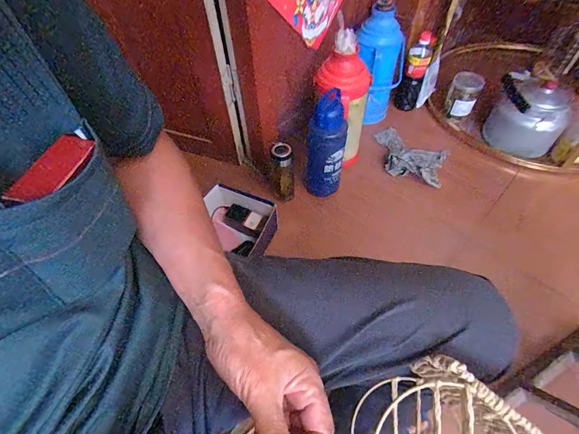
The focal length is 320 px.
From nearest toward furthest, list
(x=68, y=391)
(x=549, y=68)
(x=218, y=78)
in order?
(x=68, y=391)
(x=218, y=78)
(x=549, y=68)

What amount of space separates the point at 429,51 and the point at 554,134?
442mm

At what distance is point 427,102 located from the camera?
1150 millimetres

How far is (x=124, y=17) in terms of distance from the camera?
2.426ft

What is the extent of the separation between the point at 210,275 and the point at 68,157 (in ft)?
0.503

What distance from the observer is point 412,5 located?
1133 millimetres

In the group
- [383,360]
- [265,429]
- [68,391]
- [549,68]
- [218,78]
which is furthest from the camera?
[549,68]

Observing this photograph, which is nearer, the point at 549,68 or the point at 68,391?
the point at 68,391

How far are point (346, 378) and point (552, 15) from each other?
4.168 ft

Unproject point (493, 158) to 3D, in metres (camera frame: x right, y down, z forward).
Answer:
(0.642, -0.184, 1.006)

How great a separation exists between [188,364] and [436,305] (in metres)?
0.251

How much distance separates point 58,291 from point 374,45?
97.4cm

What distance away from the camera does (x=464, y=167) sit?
1.001 metres

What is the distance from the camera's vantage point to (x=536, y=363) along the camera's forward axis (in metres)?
0.712

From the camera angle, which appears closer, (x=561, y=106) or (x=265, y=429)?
(x=265, y=429)

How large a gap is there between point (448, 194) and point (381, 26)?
0.525 m

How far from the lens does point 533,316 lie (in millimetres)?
759

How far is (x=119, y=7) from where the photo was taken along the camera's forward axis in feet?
2.365

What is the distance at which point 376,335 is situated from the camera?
29.5cm

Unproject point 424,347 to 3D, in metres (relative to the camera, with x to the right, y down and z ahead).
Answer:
(0.121, 0.117, 0.285)

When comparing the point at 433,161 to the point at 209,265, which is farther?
the point at 433,161

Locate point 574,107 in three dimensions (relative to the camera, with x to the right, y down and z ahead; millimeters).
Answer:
(765, -295, 857)

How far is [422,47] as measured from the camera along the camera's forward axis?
1029mm
